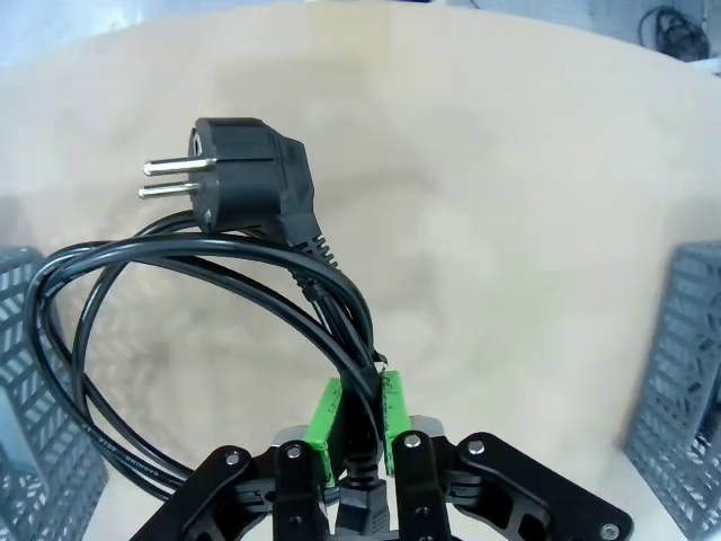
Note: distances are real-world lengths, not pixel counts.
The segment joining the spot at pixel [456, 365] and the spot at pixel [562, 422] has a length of 11.0 centimetres.
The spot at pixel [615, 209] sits 22.6 centimetres from the camera.
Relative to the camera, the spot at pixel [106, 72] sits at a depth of 18.0 centimetres.
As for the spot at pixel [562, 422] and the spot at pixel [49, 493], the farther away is the spot at pixel [562, 422].
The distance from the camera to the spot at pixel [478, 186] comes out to 21.6 centimetres.
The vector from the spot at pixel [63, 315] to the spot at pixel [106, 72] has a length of 15.5 centimetres.
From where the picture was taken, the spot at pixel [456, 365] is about 24.7 centimetres away.
